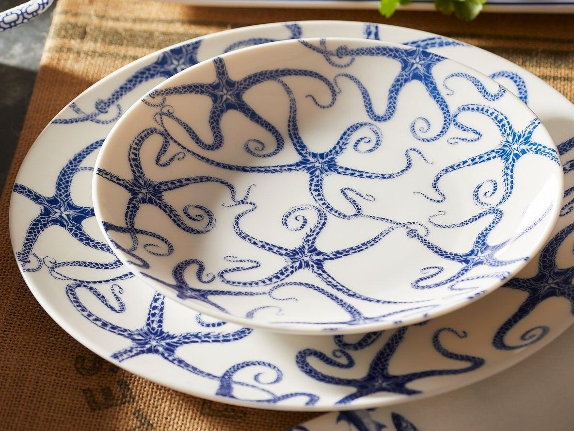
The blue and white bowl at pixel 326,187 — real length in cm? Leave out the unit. 21.3
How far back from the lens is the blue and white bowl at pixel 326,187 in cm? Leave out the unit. 53.6
